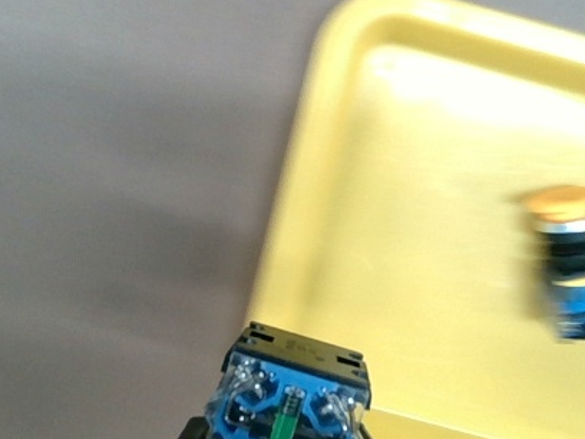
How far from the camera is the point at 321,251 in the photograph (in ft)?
1.08

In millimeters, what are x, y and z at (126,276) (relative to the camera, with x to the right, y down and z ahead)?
(-102, 35, 346)

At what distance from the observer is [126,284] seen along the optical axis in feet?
1.14

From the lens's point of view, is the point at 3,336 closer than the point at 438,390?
No

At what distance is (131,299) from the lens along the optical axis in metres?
0.35

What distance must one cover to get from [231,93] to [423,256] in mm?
144

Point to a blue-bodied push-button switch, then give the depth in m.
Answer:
(288, 421), 0.125 m

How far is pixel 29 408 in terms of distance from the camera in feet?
1.23

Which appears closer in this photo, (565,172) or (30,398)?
(565,172)

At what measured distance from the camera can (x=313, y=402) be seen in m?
0.13

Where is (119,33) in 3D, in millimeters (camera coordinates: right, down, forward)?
(-96, -103, 316)

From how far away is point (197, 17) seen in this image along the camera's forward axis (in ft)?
1.01

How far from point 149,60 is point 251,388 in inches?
9.40

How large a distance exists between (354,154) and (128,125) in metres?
0.13

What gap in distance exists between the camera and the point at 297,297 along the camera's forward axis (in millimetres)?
330

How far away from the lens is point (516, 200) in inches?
12.18

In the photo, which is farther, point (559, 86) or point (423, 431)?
point (423, 431)

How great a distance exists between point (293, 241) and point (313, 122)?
64mm
